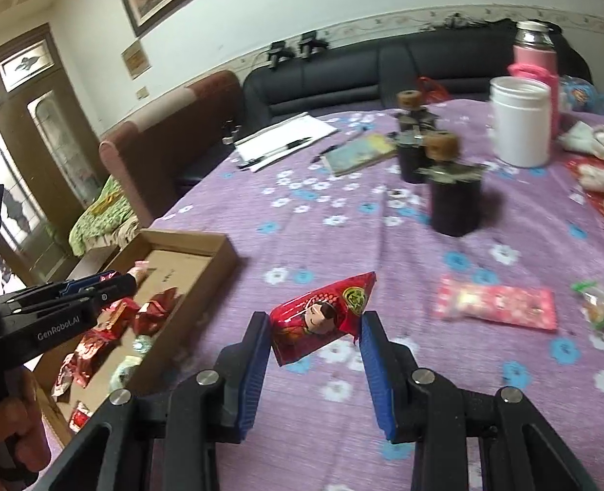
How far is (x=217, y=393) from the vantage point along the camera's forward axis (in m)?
0.074

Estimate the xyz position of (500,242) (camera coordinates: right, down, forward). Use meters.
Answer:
(0.185, -0.002, 0.235)

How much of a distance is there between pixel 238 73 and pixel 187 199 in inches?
62.45

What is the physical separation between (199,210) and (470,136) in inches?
18.00

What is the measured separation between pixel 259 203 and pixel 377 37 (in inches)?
54.72

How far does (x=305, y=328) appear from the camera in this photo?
0.386ft

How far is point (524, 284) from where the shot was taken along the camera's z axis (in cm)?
19.7

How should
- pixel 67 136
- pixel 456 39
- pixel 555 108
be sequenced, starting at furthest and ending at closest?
1. pixel 67 136
2. pixel 456 39
3. pixel 555 108

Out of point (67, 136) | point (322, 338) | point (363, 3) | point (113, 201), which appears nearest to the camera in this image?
point (322, 338)

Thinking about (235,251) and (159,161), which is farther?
(159,161)

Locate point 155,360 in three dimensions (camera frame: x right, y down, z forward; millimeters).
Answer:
(-137, 107, 241)

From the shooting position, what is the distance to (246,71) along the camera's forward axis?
5.524ft

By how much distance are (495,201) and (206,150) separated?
1571 mm

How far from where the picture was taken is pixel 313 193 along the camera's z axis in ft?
1.359

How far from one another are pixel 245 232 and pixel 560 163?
442 mm

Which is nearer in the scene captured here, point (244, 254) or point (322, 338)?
point (322, 338)

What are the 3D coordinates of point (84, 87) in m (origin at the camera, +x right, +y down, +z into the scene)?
(-2.410, -1.694, 2.280)

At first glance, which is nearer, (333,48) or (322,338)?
(322,338)

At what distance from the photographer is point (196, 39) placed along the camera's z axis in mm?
1607

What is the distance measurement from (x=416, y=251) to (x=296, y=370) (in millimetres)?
152

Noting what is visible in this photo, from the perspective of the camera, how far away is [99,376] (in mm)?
265

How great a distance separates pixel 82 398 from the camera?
246mm

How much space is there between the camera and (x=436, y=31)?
1.049m
